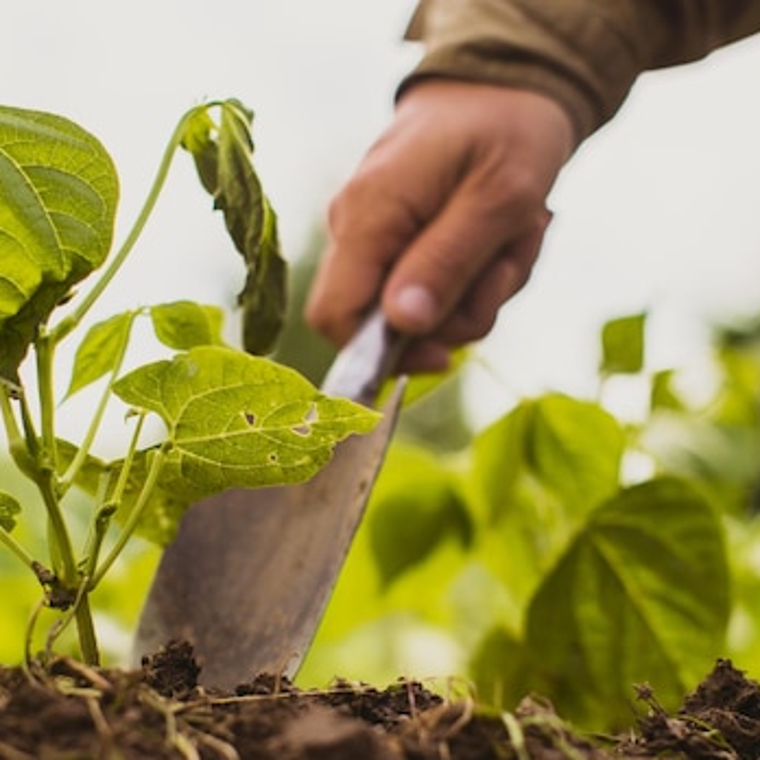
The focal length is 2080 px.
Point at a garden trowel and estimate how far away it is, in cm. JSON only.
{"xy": [271, 542], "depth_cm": 81.3}
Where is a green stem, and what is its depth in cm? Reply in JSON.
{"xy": [132, 232], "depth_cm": 70.4}
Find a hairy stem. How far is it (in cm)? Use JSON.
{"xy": [132, 512], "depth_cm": 71.8}
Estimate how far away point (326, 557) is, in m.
0.798
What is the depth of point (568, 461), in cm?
98.7
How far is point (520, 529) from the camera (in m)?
1.082
